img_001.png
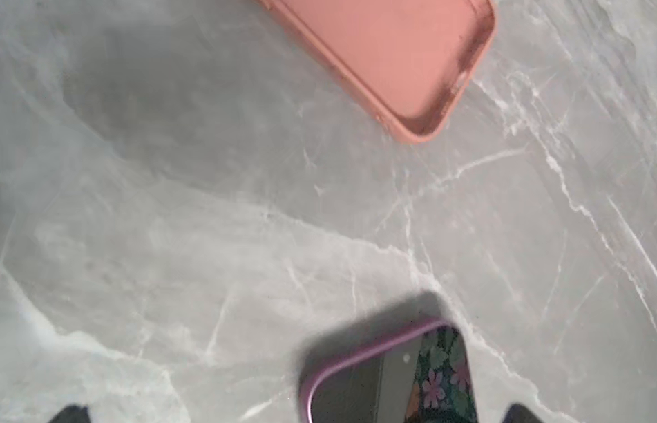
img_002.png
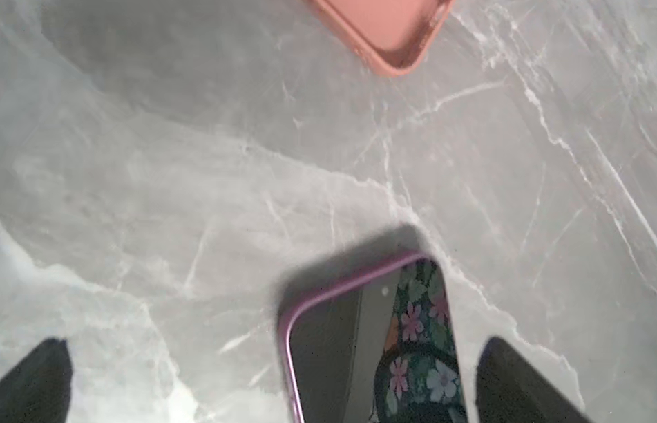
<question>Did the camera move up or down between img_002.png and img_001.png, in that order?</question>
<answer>up</answer>
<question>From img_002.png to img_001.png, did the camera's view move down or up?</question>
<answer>up</answer>
